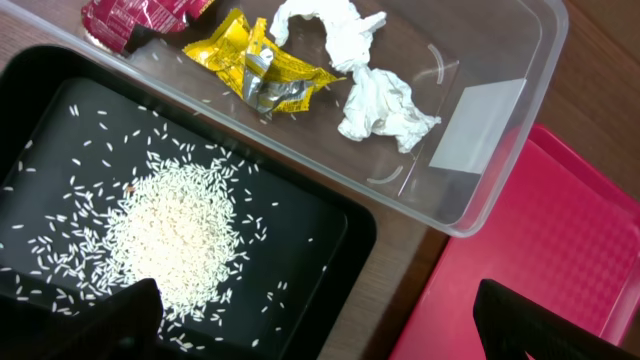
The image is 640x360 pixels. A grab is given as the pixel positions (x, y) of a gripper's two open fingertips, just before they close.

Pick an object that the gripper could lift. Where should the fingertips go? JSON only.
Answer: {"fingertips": [[226, 63], [318, 111]]}

